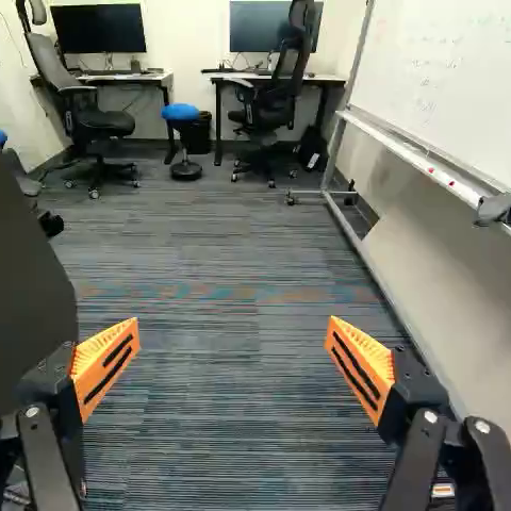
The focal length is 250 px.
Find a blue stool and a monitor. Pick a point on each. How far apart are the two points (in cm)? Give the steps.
Blue stool: pixel (181, 116), depth: about 205.2 cm
Monitor: pixel (105, 27), depth: about 228.1 cm
Gap in the image plane: about 122.5 cm
Depth gap = 228.1 - 205.2 = 22.9 cm
Distance = sqrt(gap in the image plane^2 + depth gap^2) = sqrt(122.5^2 + 22.9^2) = 124.6 cm
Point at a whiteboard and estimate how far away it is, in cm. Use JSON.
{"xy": [458, 73], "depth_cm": 82.7}
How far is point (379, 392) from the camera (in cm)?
12.1
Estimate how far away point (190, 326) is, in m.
1.191
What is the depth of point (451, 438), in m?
0.099
